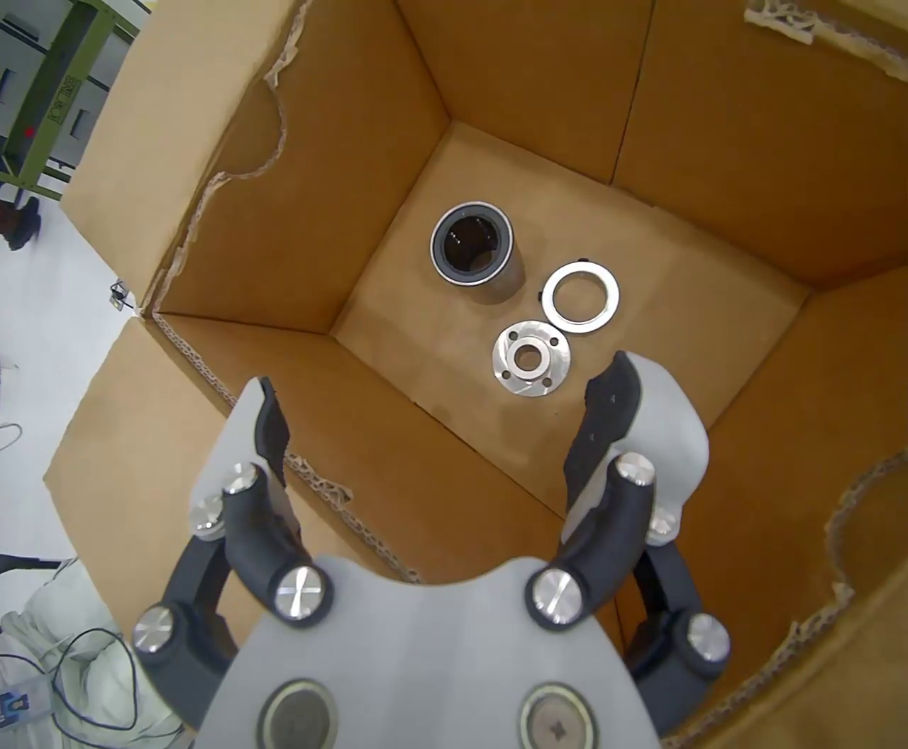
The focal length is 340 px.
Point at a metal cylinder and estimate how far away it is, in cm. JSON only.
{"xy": [474, 253], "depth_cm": 24.1}
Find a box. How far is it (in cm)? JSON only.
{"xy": [269, 172], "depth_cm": 18.8}
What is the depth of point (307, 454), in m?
0.154
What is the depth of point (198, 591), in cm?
6.8
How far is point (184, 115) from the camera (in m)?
0.169
